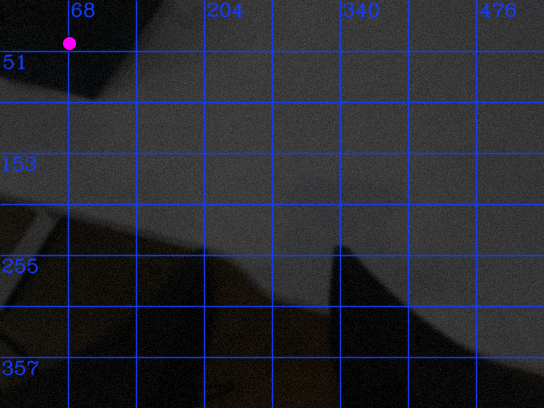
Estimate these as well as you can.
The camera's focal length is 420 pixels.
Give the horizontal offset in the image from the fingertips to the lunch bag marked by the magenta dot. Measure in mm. left 180
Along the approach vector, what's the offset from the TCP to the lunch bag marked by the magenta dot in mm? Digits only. 317
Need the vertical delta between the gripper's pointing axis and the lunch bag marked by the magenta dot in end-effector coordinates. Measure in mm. up 34
